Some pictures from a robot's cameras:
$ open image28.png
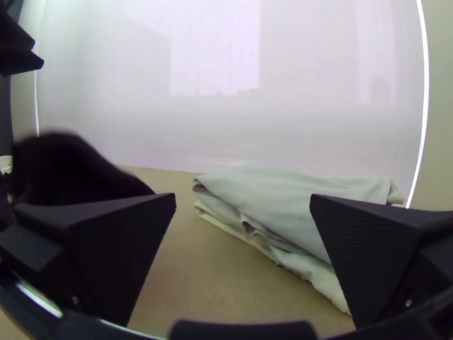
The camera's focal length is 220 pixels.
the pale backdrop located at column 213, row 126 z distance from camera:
67.2 centimetres
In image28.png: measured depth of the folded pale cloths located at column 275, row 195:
28.1 centimetres
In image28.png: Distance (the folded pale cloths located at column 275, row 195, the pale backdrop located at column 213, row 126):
43.9 centimetres
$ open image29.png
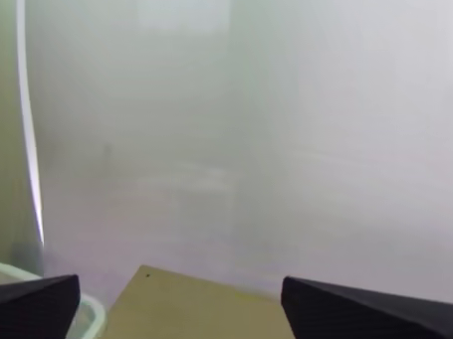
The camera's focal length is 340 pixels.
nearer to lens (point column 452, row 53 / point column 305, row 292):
point column 305, row 292
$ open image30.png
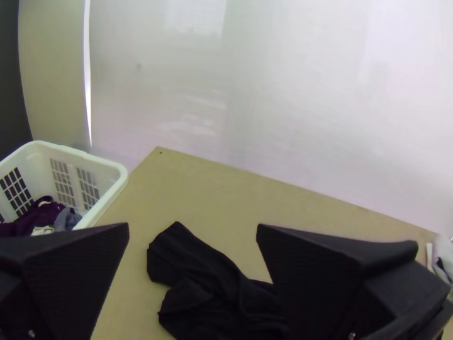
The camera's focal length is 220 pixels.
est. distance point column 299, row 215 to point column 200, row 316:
30.5 centimetres
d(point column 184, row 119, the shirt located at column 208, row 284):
49.4 centimetres
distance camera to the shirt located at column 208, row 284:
25.7 centimetres
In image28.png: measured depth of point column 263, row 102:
61.7 centimetres
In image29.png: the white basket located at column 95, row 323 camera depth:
45.2 centimetres
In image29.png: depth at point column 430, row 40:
48.5 centimetres
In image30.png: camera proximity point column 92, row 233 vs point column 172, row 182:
point column 92, row 233
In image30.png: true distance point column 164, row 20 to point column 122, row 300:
64.6 centimetres
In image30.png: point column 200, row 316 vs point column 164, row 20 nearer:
point column 200, row 316
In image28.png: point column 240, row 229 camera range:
30.9 centimetres
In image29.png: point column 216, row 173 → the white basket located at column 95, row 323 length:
35.0 centimetres
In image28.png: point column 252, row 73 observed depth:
59.6 centimetres
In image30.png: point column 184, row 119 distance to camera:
63.3 centimetres
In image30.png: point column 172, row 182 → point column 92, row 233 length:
39.1 centimetres
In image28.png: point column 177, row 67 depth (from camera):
63.5 centimetres
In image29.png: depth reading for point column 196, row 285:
57.9 centimetres
